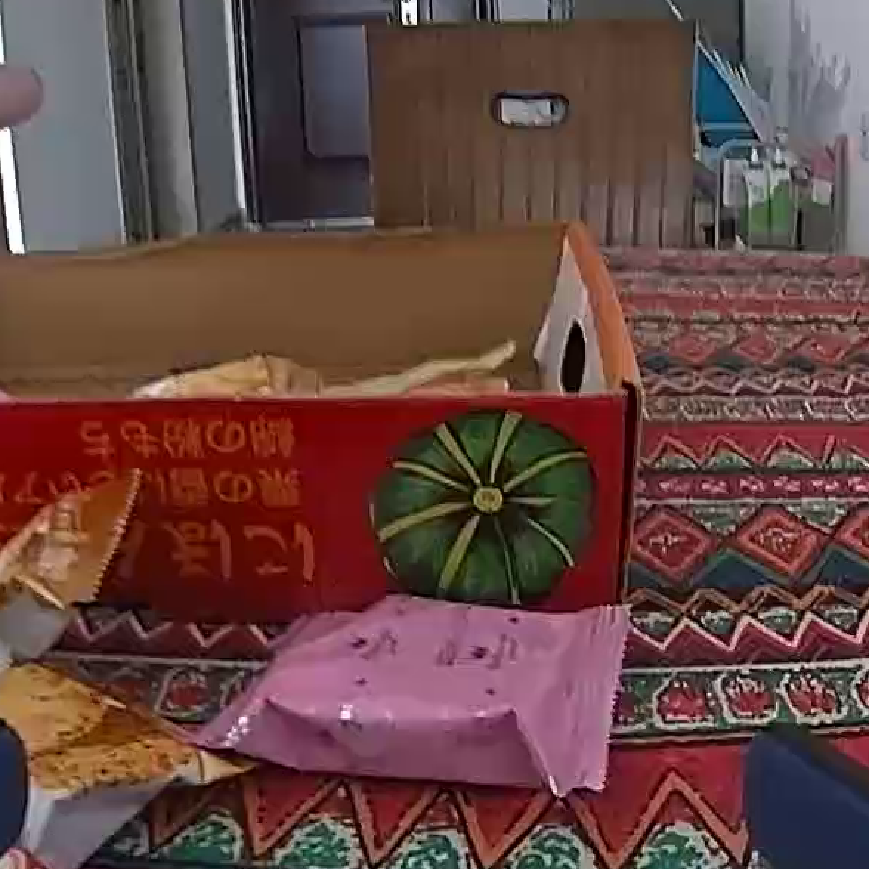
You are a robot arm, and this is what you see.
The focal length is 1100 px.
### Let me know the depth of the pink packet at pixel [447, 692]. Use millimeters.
About 236 millimeters.

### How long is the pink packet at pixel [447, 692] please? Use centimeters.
Estimated 8.1 centimeters.

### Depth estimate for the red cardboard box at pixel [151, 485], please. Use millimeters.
Looks like 290 millimeters.

